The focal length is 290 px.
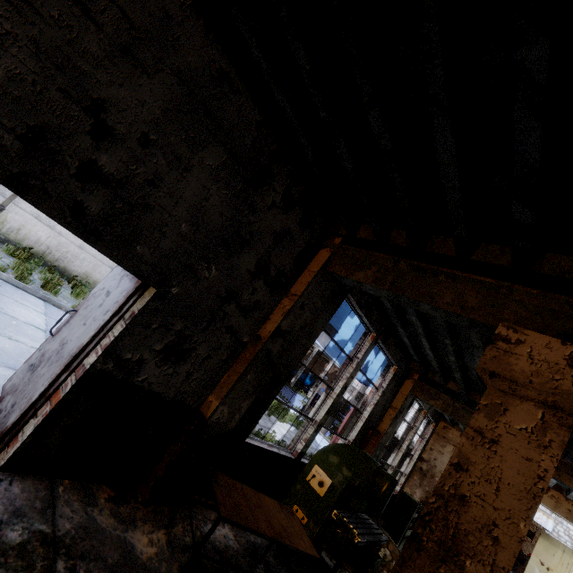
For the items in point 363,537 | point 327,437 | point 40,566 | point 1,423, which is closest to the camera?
point 40,566

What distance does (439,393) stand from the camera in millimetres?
7879

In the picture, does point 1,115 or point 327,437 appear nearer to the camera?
point 1,115

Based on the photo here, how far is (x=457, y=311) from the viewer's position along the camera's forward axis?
3.09m

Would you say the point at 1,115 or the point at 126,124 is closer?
the point at 1,115

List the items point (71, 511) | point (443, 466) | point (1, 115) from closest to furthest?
point (1, 115)
point (71, 511)
point (443, 466)

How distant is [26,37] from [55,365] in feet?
9.95

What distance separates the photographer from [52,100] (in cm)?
225

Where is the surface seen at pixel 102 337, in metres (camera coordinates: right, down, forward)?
(-2.02, 0.56, 3.15)

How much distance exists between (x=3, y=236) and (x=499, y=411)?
44.1 feet

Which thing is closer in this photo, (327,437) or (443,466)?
(443,466)

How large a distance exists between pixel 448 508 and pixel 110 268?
509 inches

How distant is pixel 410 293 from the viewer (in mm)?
3494

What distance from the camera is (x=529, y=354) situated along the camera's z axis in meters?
2.45

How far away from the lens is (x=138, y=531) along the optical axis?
10.5 feet

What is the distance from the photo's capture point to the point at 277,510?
3898mm

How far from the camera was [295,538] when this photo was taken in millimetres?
3557

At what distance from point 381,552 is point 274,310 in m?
6.26

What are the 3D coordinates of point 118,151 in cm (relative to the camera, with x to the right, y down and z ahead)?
(-153, -123, 261)

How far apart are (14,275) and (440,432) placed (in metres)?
15.9

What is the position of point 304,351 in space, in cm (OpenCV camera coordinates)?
(33, 116, 512)

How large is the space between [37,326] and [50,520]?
4.80 meters

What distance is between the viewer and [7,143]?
216cm
